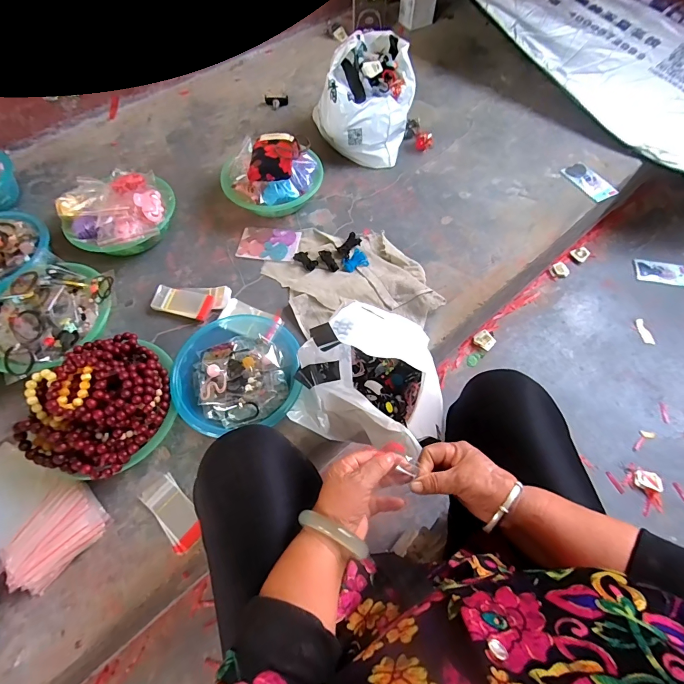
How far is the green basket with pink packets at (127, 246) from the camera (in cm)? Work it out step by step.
Opposite edges: (67, 241), (174, 194)
Actual span ≈ 26.7 cm
Apparent span = √((174 - 67)² + (241 - 194)²) = 117 px
Focal length ≈ 370 px
Distance from the camera = focal length × actual span / apparent span = 370 × 26.7 / 117 = 84.4 cm
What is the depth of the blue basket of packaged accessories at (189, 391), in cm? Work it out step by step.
Opposite edges: (170, 386), (301, 386)
Actual span ≈ 24.1 cm
Apparent span = 301 - 170 = 131 px
Distance from the camera = focal length × actual span / apparent span = 370 × 24.1 / 131 = 68.1 cm
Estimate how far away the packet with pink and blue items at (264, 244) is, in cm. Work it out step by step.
Opposite edges: (239, 242), (298, 247)
Actual span ≈ 13.9 cm
Apparent span = √((298 - 239)² + (247 - 242)²) = 59 px
Distance from the camera = focal length × actual span / apparent span = 370 × 13.9 / 59 = 87.2 cm
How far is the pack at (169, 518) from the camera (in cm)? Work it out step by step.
Opposite edges: (150, 476), (195, 543)
Actual span ≈ 13.2 cm
Apparent span = √((195 - 150)² + (543 - 476)²) = 81 px
Distance from the camera = focal length × actual span / apparent span = 370 × 13.2 / 81 = 60.3 cm
